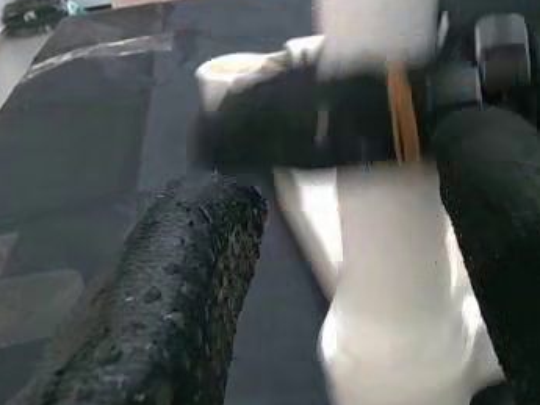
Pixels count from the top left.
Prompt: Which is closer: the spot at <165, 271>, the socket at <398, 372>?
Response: The spot at <165, 271>

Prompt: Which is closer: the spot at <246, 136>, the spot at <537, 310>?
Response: The spot at <537, 310>

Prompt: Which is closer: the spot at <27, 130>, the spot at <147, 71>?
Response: The spot at <27, 130>

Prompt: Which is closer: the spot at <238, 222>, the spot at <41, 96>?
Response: The spot at <238, 222>

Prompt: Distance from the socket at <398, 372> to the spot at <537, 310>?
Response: 143 millimetres

